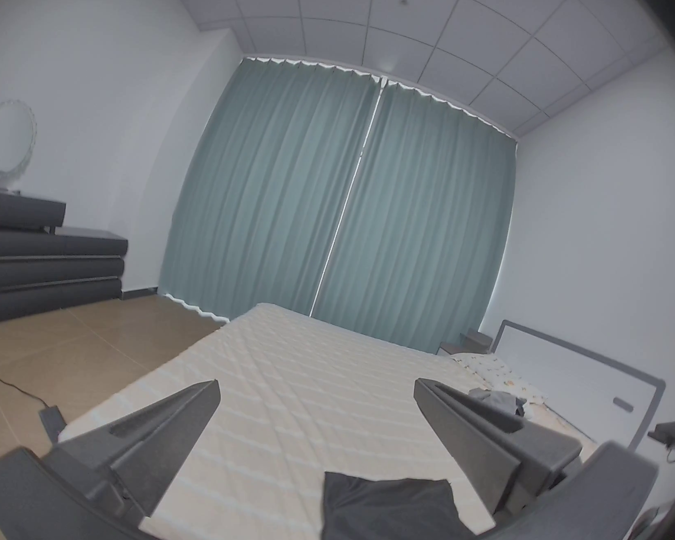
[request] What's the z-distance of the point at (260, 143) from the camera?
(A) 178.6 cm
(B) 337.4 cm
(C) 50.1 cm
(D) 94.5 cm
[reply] A
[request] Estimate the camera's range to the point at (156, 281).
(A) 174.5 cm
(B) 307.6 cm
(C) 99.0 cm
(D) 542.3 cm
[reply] A
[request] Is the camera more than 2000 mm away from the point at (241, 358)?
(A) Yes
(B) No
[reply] B
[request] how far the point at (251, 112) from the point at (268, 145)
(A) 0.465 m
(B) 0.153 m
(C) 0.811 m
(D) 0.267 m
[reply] A
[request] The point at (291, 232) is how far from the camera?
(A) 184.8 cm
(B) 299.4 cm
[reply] A
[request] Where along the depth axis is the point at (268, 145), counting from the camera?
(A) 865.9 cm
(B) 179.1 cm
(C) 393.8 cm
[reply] B
